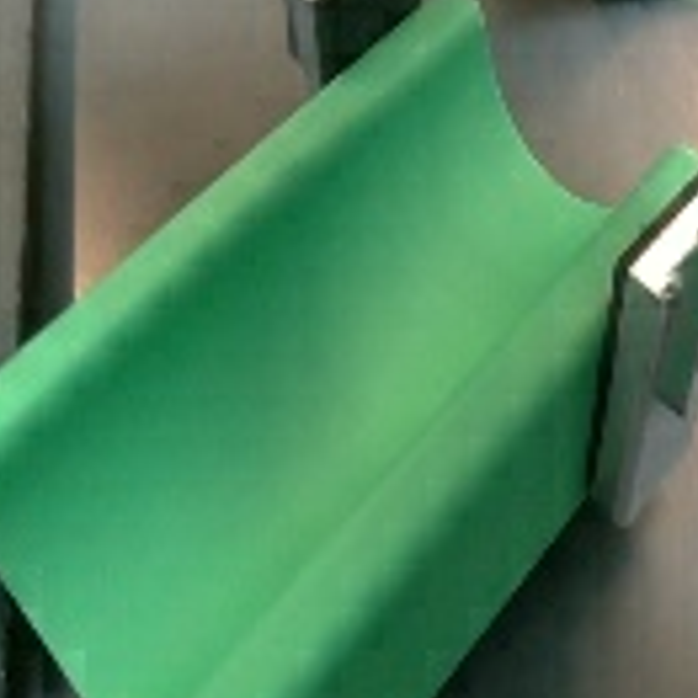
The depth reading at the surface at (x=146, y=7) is 0.23 metres.
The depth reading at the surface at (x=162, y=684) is 0.12 metres.
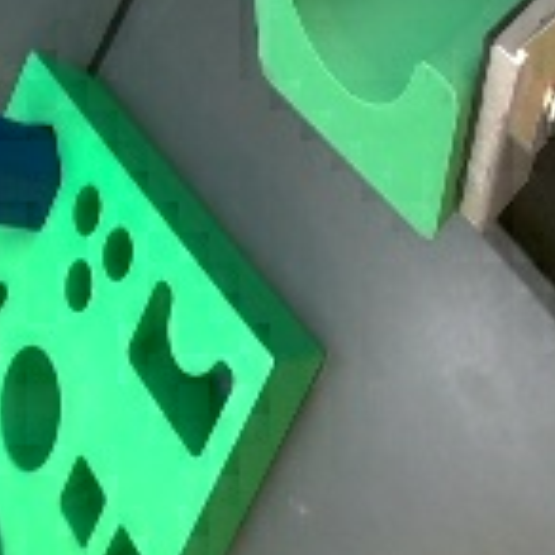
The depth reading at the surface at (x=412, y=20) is 0.14 metres.
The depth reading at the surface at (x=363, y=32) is 0.14 metres.
